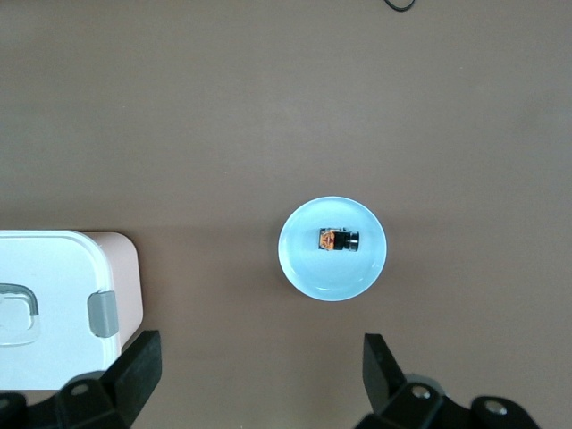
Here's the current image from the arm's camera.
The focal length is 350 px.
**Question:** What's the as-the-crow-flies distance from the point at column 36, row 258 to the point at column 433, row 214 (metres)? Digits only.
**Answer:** 0.611

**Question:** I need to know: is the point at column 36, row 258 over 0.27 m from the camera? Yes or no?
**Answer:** Yes

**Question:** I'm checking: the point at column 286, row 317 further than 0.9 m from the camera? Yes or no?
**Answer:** No

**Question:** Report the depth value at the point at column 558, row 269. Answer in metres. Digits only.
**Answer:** 0.587

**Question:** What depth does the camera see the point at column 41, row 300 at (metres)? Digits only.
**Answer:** 0.484

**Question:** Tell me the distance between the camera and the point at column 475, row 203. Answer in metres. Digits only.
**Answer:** 0.580

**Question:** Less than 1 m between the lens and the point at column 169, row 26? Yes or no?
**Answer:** Yes

